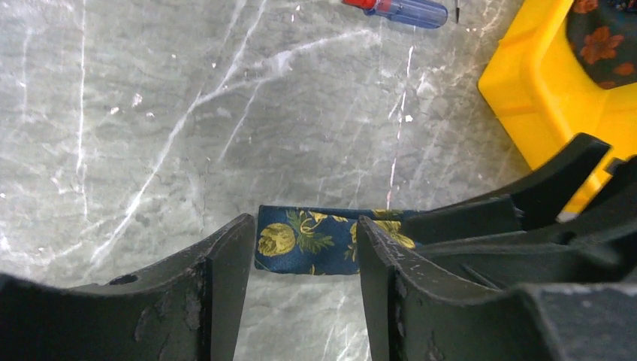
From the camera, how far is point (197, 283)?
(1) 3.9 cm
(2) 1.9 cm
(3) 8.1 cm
3
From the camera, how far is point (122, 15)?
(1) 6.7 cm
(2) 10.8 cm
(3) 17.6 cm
3
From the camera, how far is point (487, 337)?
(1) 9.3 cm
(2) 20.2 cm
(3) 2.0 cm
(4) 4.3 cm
4
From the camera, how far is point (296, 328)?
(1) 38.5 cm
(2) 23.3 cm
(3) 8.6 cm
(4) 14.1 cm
2
